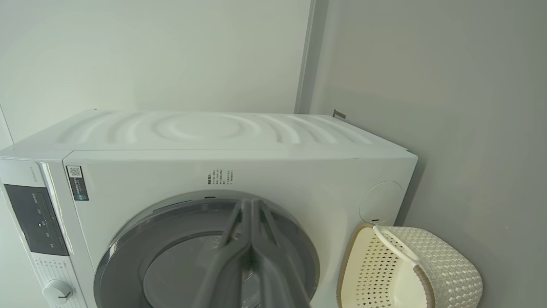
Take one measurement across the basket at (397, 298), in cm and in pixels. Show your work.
True size ≈ 26.5 cm
Opposite edges: (337, 293), (476, 305)
Apparent size = sqrt((476 - 337)^2 + (305 - 293)^2) = 140 px
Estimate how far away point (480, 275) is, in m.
0.397
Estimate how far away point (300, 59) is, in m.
0.890
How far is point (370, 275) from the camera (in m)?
0.557
